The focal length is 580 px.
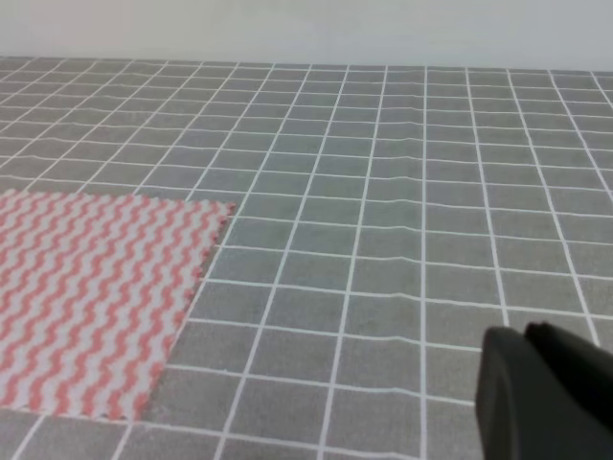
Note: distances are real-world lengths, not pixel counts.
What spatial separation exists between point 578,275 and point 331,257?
0.138m

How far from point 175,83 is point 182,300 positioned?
0.358m

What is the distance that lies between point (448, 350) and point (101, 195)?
0.265 metres

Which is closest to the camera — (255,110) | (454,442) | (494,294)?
(454,442)

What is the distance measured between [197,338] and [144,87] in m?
0.387

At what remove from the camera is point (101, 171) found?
0.449 metres

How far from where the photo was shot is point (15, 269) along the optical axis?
0.350 meters

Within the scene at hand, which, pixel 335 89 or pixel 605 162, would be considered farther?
pixel 335 89

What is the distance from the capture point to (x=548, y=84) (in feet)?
1.895

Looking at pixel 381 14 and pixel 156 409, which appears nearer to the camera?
pixel 156 409

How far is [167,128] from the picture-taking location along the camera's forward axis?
513mm

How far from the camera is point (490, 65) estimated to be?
0.607 metres

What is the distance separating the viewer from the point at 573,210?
384mm

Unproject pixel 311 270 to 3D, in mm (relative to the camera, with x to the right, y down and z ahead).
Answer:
(9, 13, 336)

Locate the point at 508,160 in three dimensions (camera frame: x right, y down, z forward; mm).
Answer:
(161, -66, 445)

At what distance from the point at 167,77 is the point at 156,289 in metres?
0.368

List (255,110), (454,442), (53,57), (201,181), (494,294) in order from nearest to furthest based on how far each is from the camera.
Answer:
(454,442)
(494,294)
(201,181)
(255,110)
(53,57)

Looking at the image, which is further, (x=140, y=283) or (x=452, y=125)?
(x=452, y=125)

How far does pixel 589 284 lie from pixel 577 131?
0.693 ft

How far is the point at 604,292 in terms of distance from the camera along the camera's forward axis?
31.7cm

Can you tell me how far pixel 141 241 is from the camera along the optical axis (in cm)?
36.7

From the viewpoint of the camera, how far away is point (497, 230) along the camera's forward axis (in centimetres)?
36.6

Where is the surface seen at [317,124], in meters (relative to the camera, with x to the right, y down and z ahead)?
(0.019, -0.109, 0.515)
